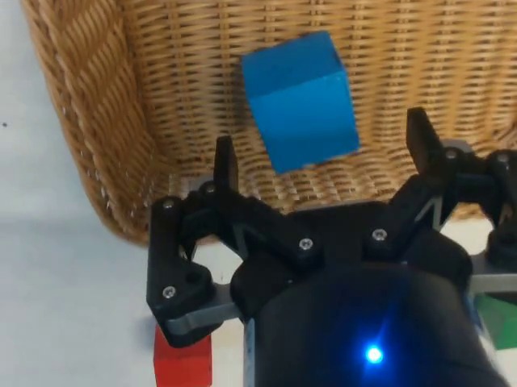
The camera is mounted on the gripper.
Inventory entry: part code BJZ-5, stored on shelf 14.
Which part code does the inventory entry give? The part code in the entry is BJZ-5.
Measure the width of the blue cube at (x=300, y=99) from the image. I need it in cm. Round it. About 5 cm
The length of the blue cube at (x=300, y=99) is what, in cm? Round it. About 7 cm
Let me know the depth of the blue cube at (x=300, y=99). I need it in cm. Round it. About 24 cm
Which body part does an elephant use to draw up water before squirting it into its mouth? Its trunk
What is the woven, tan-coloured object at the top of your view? It is a wicker basket.
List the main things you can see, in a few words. Basket, blue block, red block, green object, gripper
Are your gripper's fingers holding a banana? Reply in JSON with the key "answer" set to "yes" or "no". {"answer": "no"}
